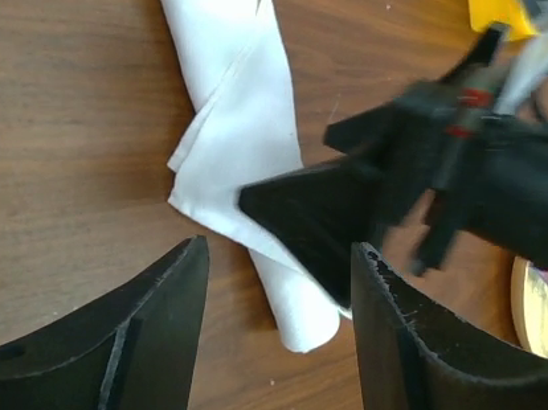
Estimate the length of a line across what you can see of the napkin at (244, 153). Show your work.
True size ≈ 7.5 cm
Edges: (173, 171), (297, 141)
Size in the image = √((297 − 173)² + (171 − 141)²) = 128 px
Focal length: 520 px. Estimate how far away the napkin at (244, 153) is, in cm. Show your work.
Distance from the camera = focal length × true size ÷ size in the image = 520 × 7.5 ÷ 128 = 30.5 cm
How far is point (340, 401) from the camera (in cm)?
39.5
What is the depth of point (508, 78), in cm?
19.6
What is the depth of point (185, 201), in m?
0.297
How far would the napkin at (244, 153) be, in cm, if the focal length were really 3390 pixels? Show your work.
Distance from the camera = focal length × true size ÷ size in the image = 3390 × 7.5 ÷ 128 = 198.6 cm
